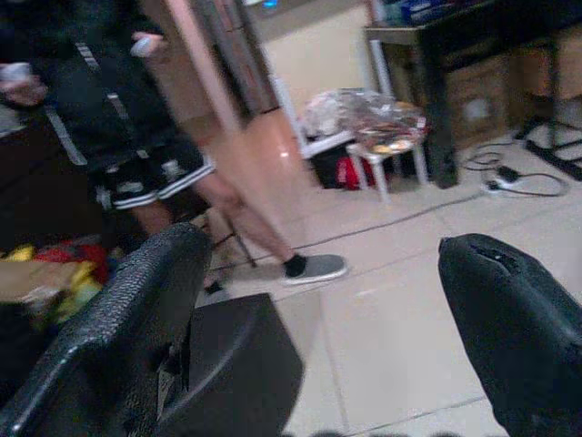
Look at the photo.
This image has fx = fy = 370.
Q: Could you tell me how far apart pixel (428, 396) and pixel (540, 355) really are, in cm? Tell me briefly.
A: Looks like 98.9 cm.
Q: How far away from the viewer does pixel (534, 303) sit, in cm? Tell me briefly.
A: Estimated at 6.7 cm.
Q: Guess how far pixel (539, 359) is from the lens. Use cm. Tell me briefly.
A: 6.5 cm, roughly.
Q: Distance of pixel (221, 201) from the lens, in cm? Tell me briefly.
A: Somewhere near 122.5 cm.
